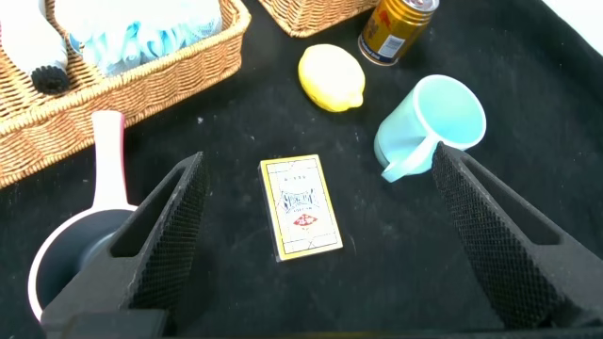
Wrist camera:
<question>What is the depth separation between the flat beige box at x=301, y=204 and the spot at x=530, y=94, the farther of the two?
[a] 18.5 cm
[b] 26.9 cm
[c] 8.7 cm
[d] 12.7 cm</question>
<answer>a</answer>
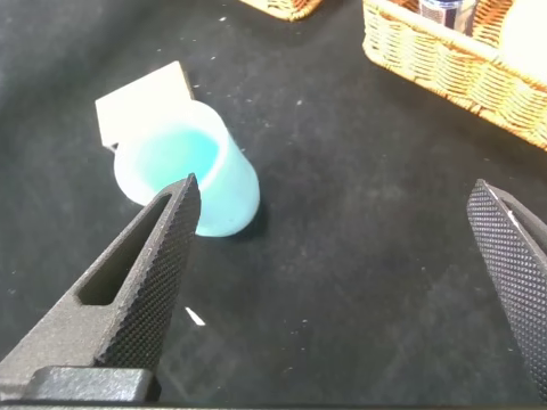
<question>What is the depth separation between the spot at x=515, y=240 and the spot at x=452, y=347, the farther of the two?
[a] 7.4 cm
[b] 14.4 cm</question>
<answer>b</answer>
